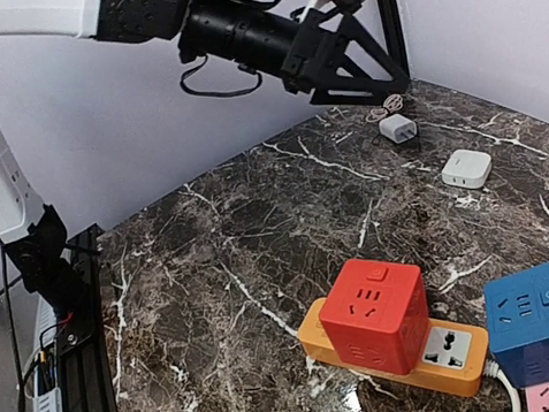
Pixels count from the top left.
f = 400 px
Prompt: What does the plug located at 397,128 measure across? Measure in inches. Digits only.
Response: 1.9

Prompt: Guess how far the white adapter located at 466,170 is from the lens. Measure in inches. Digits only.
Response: 18.5

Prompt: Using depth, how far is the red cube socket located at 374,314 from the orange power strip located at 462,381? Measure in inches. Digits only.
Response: 3.5

